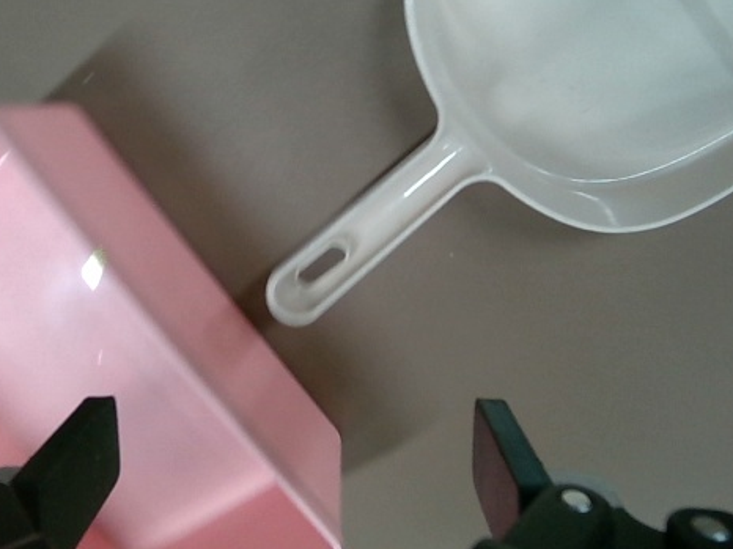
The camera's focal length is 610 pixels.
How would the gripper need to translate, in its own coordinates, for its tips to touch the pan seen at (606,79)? right: 16.5 cm, up: 11.7 cm and forward: 19.3 cm
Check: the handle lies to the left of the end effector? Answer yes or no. no
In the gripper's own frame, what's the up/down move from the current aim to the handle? up: 4.7 cm
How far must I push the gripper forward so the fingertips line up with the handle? 17.0 cm
